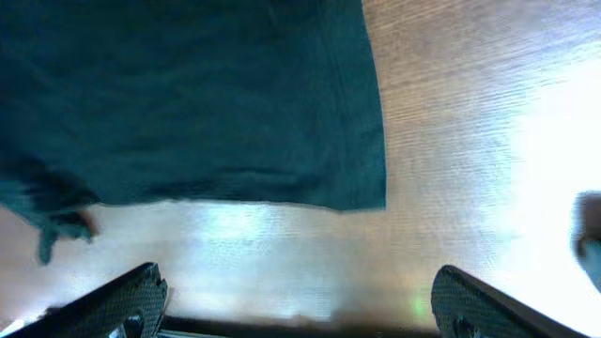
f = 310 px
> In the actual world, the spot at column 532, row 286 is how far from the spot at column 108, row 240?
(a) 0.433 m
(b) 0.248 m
a
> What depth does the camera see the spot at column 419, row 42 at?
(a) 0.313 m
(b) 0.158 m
b
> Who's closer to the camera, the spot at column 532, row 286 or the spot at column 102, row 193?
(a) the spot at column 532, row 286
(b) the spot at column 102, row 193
a
